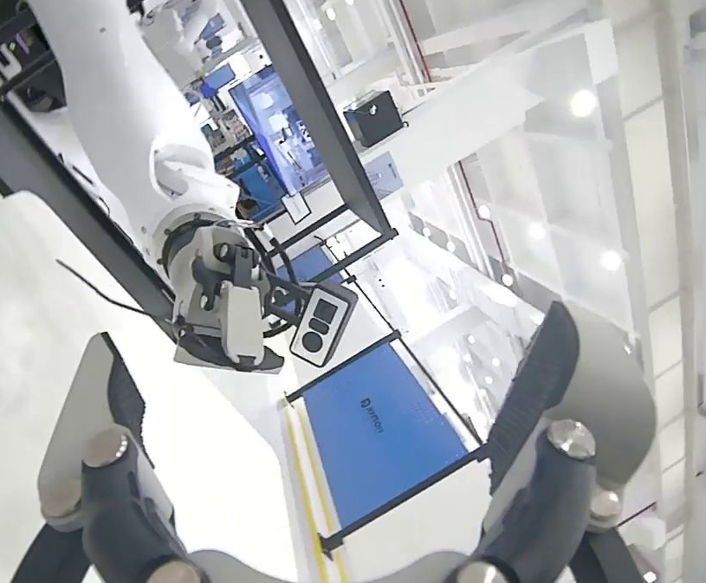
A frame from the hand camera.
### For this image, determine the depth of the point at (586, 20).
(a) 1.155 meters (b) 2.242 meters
b

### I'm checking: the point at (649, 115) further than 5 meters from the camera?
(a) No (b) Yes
a

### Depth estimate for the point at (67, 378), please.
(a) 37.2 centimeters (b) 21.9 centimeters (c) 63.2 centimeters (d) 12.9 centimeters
a

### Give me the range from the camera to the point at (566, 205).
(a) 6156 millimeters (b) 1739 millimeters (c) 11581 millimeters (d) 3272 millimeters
d

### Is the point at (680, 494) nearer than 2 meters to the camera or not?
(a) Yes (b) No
b

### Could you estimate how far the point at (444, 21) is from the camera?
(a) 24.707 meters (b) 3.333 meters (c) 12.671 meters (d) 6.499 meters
b

